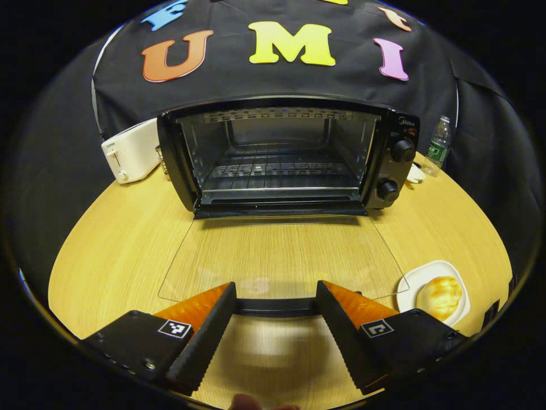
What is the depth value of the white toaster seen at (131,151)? 32.3 centimeters
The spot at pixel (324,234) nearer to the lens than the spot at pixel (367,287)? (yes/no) No
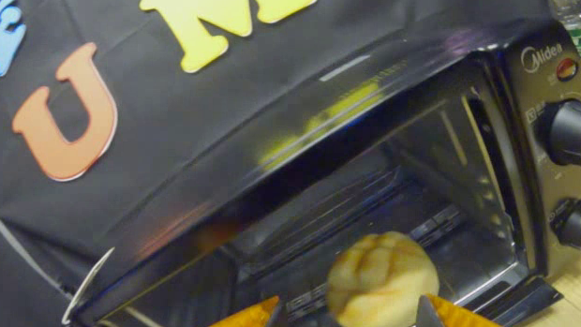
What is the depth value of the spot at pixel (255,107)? 63.2 centimeters
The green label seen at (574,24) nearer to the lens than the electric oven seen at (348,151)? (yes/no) No
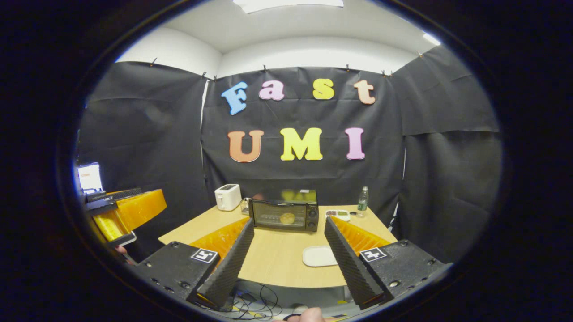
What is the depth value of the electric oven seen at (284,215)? 67.2 centimeters
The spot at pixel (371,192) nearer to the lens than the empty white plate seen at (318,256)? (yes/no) No
